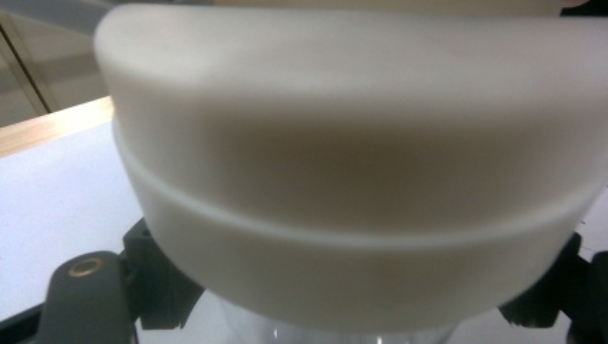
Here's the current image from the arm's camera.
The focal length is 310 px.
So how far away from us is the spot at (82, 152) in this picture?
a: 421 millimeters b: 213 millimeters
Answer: b
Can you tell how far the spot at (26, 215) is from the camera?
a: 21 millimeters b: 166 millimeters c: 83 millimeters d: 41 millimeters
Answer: b
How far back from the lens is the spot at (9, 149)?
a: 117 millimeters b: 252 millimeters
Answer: b
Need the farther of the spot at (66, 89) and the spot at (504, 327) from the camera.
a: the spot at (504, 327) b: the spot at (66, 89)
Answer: b
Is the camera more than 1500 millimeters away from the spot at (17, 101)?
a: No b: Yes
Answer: a
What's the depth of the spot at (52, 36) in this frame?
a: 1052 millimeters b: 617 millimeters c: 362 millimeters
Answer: a
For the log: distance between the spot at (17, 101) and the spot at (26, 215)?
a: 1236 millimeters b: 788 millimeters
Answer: a
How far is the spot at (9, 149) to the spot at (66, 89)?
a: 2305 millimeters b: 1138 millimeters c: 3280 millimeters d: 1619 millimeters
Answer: b
